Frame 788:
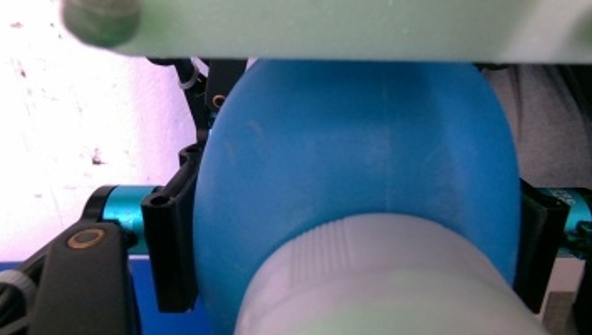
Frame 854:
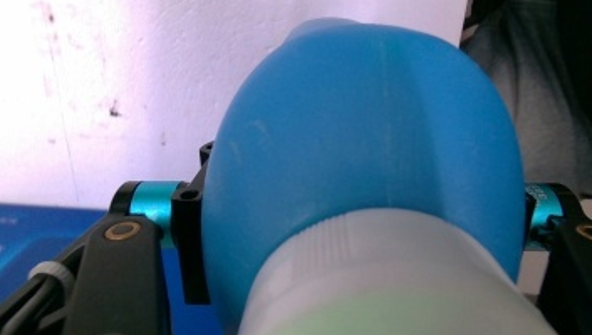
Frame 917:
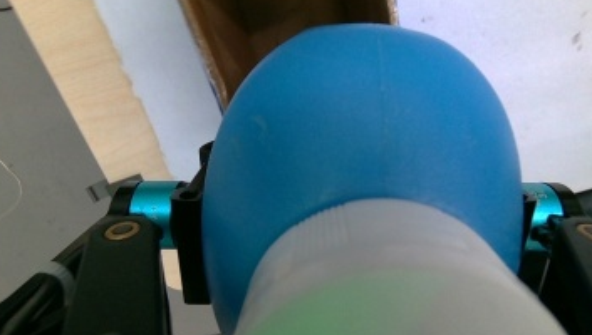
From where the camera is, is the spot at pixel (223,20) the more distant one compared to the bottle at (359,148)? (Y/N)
Y
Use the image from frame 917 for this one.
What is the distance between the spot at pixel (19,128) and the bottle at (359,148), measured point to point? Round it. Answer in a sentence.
It comes to 120 centimetres.
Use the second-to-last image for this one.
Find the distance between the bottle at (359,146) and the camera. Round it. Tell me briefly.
Approximately 8 centimetres.
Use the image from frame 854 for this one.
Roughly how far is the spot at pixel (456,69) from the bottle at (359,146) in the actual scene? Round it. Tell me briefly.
3 centimetres
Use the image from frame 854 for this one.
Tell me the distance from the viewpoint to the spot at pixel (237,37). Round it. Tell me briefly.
Close to 26 centimetres.
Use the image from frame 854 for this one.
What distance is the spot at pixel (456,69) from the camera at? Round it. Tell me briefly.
8 centimetres.
